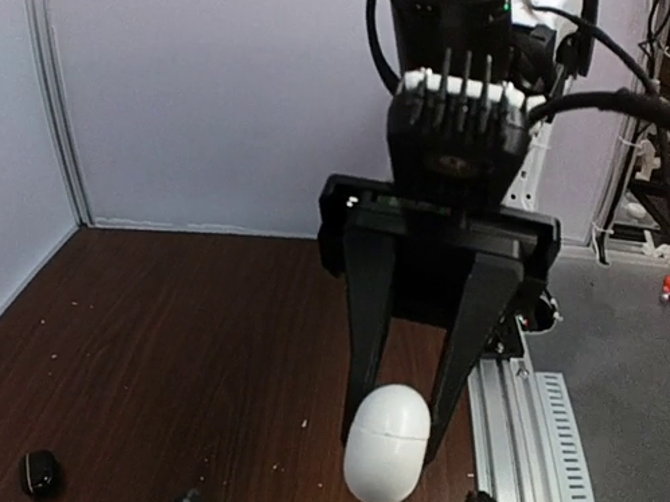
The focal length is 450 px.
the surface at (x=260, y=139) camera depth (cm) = 74.3
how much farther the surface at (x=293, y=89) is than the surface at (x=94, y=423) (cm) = 24.5
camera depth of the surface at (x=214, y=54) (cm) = 66.9
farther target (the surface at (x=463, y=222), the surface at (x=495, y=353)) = surface at (x=495, y=353)
